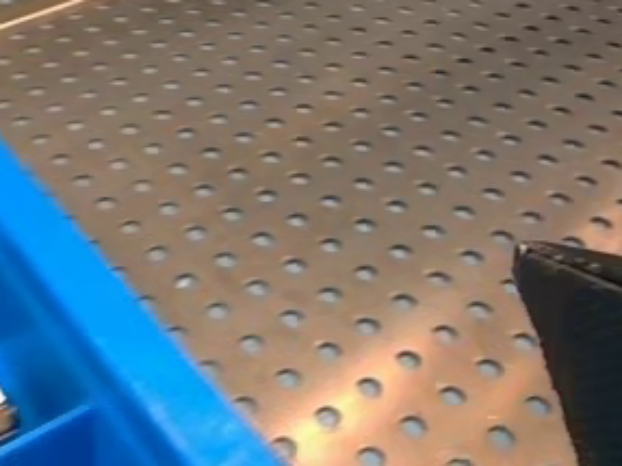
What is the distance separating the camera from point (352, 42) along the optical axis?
367 mm

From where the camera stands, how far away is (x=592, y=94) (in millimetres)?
348

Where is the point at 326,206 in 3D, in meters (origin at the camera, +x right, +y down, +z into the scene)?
(0.004, -0.009, 0.290)

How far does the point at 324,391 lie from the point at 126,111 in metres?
0.139

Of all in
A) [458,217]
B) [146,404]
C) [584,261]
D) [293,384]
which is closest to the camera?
[584,261]

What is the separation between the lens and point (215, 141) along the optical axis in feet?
1.016

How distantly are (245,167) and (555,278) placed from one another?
0.207 meters

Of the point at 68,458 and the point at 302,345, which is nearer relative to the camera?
the point at 68,458

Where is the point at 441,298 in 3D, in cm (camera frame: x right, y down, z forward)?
(3.7, 1.9, 26.5)

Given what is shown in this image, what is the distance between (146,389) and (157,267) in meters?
0.121

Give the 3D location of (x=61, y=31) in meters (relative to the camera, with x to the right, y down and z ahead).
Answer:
(-0.106, -0.086, 0.352)

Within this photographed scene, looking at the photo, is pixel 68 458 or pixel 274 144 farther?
pixel 274 144

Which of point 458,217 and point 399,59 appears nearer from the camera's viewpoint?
point 458,217

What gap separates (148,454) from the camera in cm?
14.8

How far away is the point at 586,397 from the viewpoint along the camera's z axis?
9.5 centimetres

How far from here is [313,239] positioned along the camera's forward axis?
0.912 ft

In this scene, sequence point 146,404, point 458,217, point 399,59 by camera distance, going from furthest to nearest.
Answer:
1. point 399,59
2. point 458,217
3. point 146,404

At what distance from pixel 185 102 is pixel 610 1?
20.8 cm

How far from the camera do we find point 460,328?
256 millimetres

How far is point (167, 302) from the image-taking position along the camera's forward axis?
25.2 cm

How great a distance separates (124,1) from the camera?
0.376 m

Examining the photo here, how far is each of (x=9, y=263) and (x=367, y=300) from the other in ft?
0.389

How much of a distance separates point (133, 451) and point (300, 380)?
8.7 cm
